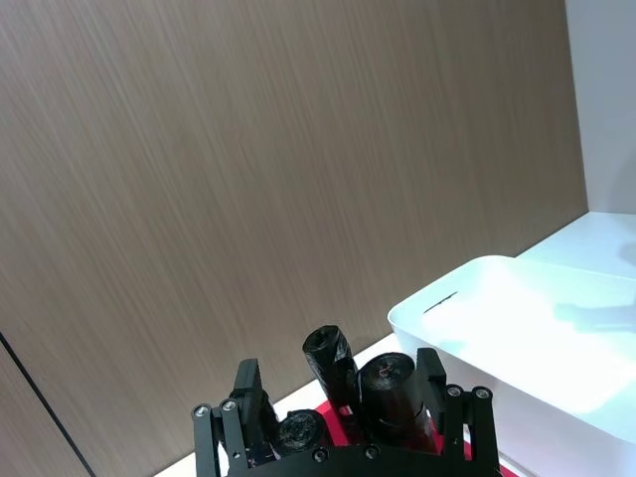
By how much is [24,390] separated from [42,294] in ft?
0.367

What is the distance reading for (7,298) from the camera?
431 mm

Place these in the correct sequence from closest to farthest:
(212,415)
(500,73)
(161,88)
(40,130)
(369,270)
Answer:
(212,415) → (40,130) → (161,88) → (369,270) → (500,73)

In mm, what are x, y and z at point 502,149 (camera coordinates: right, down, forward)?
(335, -156, 716)

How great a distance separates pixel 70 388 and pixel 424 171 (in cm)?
58.5

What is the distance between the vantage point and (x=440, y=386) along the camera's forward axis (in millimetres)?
163

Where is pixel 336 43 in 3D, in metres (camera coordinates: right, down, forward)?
(0.024, -0.274, 0.560)

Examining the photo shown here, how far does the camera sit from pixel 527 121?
2.405ft

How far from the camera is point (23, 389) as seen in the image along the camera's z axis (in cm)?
44.5

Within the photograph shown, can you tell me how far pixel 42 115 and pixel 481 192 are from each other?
26.12 inches

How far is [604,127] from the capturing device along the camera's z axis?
2.466ft

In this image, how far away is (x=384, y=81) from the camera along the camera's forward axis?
0.598 m

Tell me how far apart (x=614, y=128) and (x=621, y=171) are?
85 mm

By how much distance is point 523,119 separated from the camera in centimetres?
72.7

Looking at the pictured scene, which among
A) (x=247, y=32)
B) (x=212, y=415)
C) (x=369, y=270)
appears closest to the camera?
(x=212, y=415)

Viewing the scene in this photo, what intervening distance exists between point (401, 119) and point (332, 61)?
5.65 inches

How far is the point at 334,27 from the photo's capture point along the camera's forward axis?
1.821ft

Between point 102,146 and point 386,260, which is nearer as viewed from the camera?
point 102,146

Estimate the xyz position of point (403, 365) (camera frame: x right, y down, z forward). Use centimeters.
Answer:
(6.8, 10.6, 31.5)

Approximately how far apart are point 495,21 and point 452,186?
295mm

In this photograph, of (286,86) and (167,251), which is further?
(286,86)

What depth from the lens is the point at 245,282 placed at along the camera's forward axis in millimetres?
544

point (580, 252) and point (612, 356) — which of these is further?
point (580, 252)
